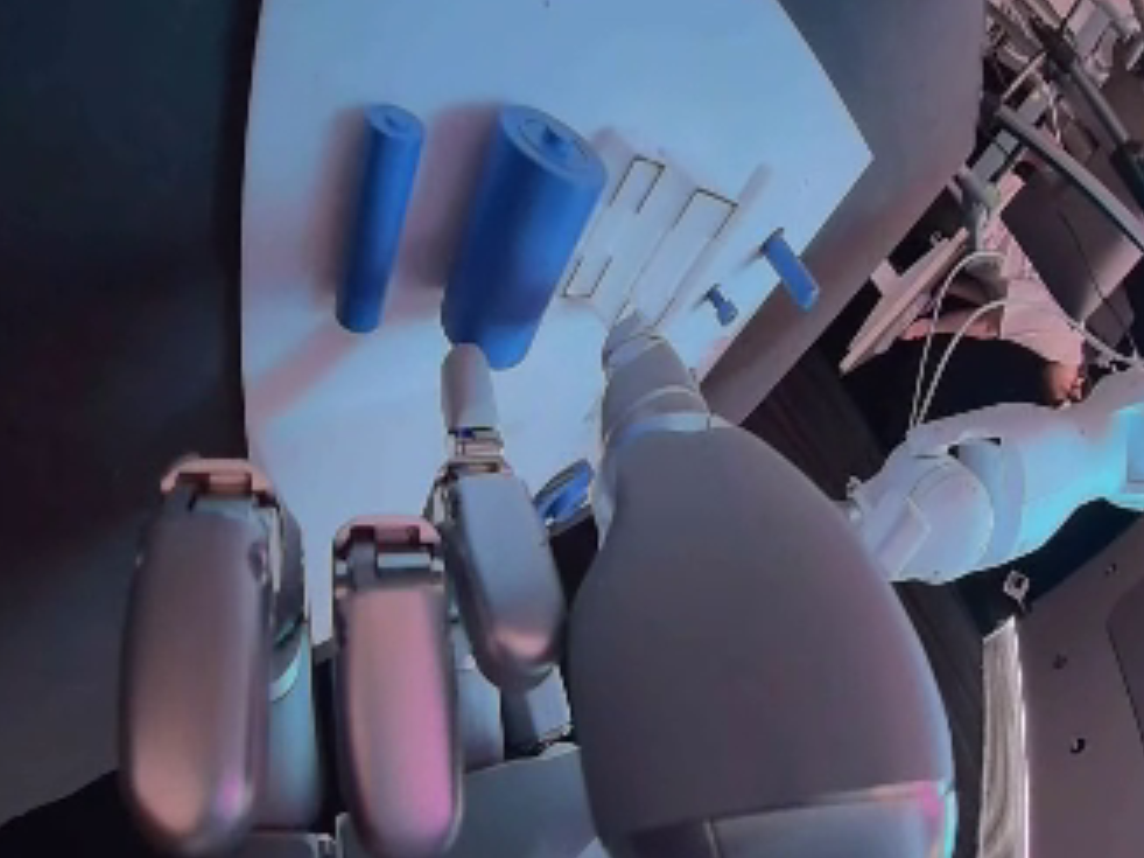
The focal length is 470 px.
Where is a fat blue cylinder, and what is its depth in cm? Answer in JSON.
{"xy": [519, 232], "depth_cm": 11.5}
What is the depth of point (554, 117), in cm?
12.6
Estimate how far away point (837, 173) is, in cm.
27.5
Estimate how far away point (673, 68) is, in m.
0.135
